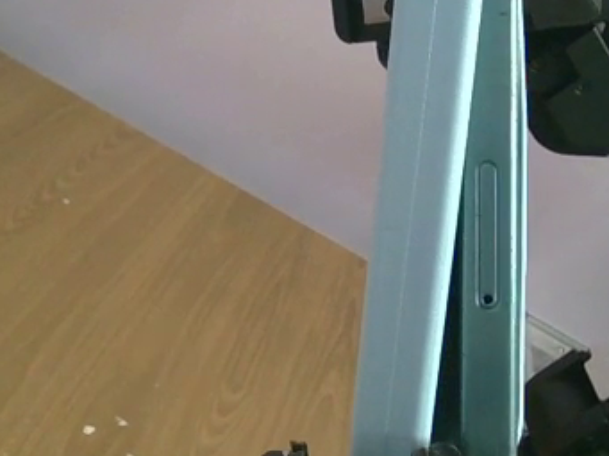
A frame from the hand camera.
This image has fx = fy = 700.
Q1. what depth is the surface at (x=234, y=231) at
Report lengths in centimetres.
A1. approx. 68.4 cm

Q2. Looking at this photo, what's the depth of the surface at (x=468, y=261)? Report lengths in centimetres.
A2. approx. 10.4 cm

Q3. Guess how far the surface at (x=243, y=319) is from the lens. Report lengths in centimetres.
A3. approx. 59.2 cm

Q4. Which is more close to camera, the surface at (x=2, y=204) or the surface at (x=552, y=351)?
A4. the surface at (x=2, y=204)

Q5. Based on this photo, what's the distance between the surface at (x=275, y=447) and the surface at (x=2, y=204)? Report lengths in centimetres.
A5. approx. 28.5 cm

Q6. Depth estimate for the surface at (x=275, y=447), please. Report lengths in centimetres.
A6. approx. 50.4 cm

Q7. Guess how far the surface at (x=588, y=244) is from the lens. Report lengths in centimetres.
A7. approx. 75.7 cm

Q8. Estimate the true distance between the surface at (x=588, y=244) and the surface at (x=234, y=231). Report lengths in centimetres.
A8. approx. 38.9 cm

